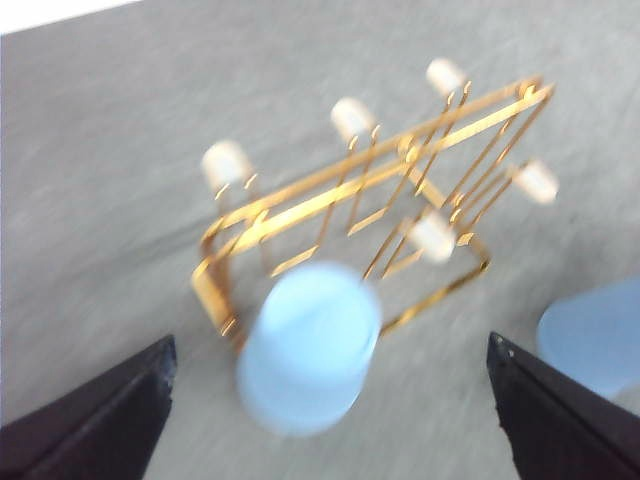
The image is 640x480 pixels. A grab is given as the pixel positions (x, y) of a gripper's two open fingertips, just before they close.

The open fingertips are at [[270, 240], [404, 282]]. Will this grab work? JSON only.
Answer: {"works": false, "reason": "misses"}

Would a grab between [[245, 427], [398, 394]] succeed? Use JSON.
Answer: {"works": false, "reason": "slips"}

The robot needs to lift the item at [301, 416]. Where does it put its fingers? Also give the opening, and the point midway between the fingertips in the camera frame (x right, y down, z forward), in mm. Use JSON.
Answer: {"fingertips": [[238, 321], [384, 368]], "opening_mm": 79, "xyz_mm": [-11, 54, 233]}

